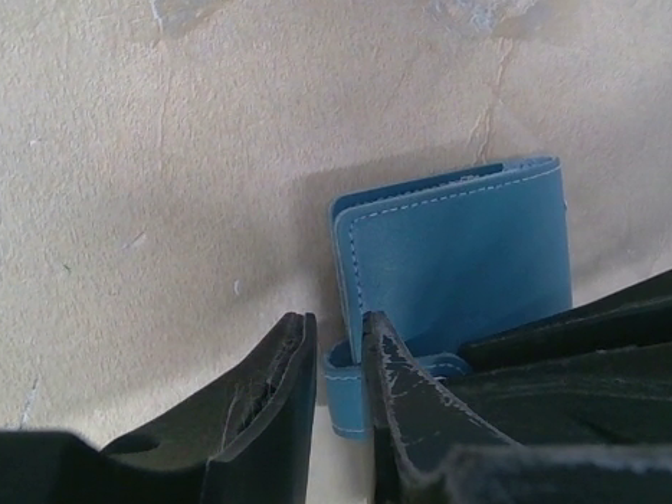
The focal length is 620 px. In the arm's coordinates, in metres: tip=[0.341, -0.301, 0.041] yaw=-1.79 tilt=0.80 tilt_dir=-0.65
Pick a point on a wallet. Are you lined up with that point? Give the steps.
Wallet: pixel (452, 241)
Where the gripper would land if it went straight down: (301, 298)
Error right in the picture ≈ 0.038 m
Error up in the picture ≈ 0.017 m
Picture right, in the arm's axes = (cos(yaw), sin(yaw)) = (cos(-1.79), sin(-1.79)) = (-0.217, -0.976)
Picture up, in the arm's axes = (-sin(yaw), cos(yaw)) = (0.976, -0.217)
Move = error right · picture right + error up · picture up = 0.038 · (-0.217, -0.976) + 0.017 · (0.976, -0.217) = (0.008, -0.041) m
New position = tip + move = (0.341, -0.301) + (0.008, -0.041) = (0.349, -0.342) m
Distance to move = √(0.008² + (-0.041)²) = 0.042 m
Lined up (within 0.02 m)? 0.042 ≥ 0.02, so no
